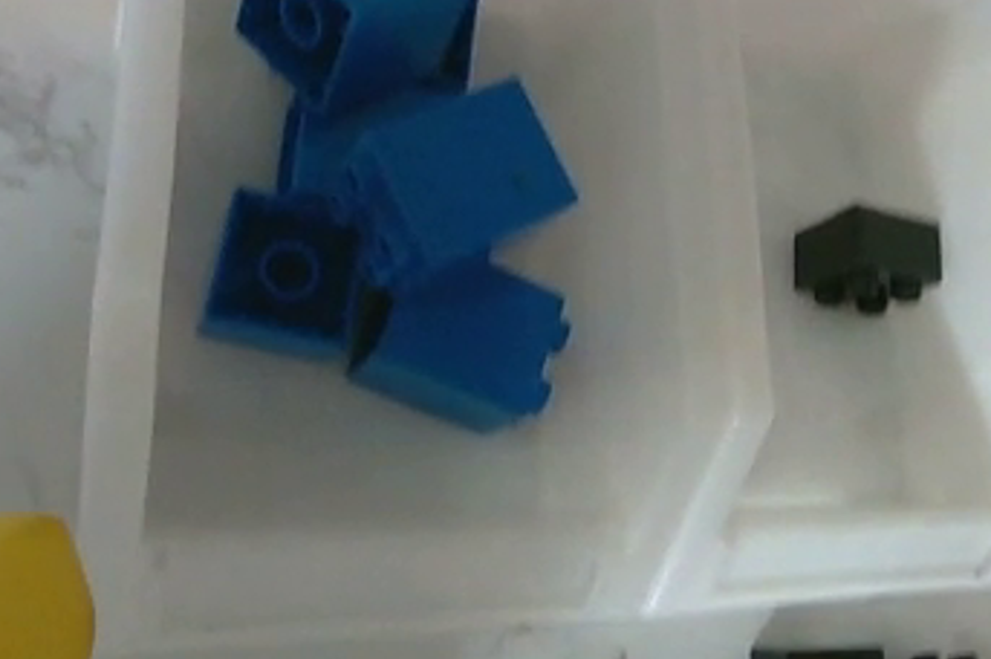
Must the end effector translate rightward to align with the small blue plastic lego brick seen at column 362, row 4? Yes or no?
no
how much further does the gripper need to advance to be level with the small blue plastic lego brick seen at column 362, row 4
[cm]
16.0 cm
